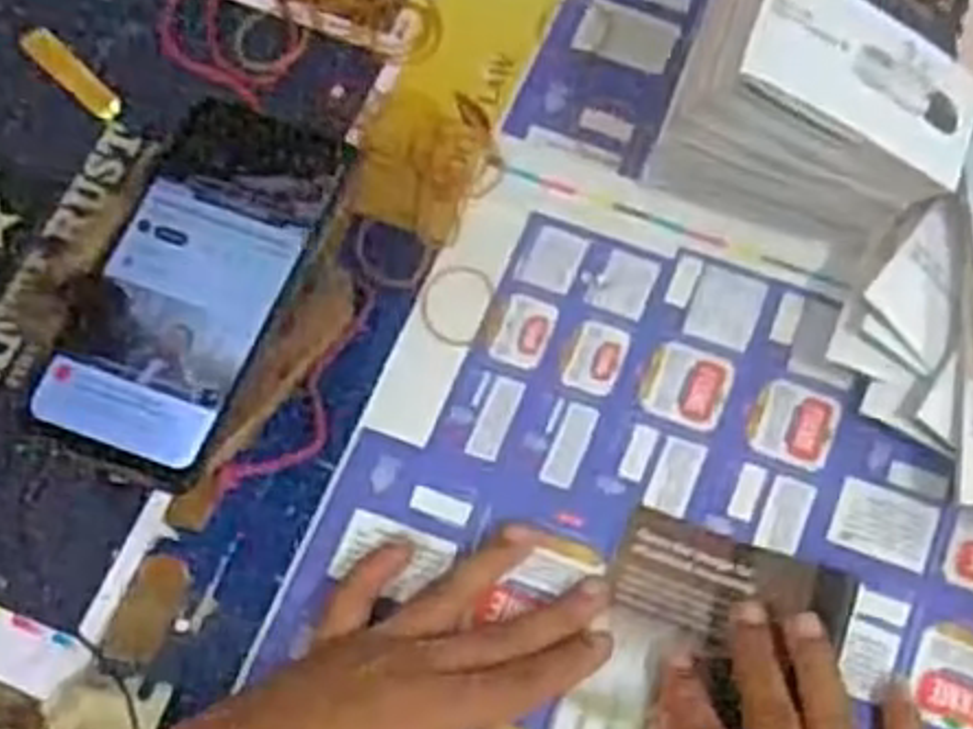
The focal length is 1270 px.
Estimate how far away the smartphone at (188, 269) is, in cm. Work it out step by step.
Edges: (273, 116), (95, 454)
True span across the view ~ 15.0 cm
Span in the image = sqrt((273 - 95)**2 + (454 - 116)**2) = 382 px
Distance = focal length * true span / span in the image = 1270 * 15.0 / 382 = 49.9 cm
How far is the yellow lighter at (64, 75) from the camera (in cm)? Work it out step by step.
Edges: (26, 31), (117, 119)
True span across the view ~ 5.8 cm
Span in the image = sqrt((117 - 26)**2 + (119 - 31)**2) = 127 px
Distance = focal length * true span / span in the image = 1270 * 5.8 / 127 = 58.0 cm
